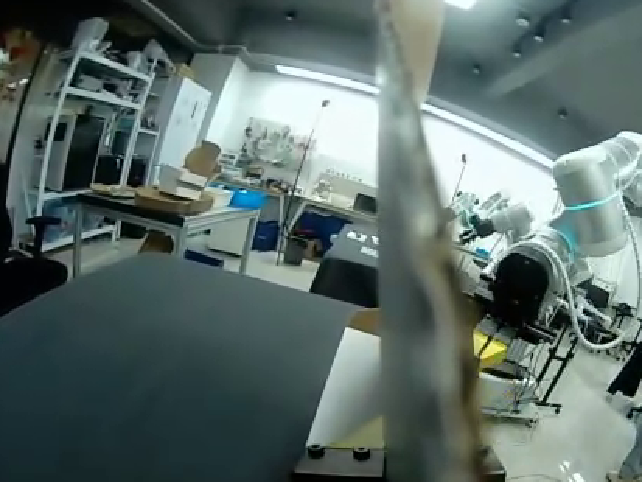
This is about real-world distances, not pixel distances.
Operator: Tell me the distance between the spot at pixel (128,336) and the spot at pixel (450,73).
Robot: Roughly 4.82 metres.
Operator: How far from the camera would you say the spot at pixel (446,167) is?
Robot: Roughly 4.65 metres.
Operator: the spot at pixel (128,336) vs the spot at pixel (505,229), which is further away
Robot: The spot at pixel (505,229).
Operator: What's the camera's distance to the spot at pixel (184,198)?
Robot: Roughly 1.39 metres.
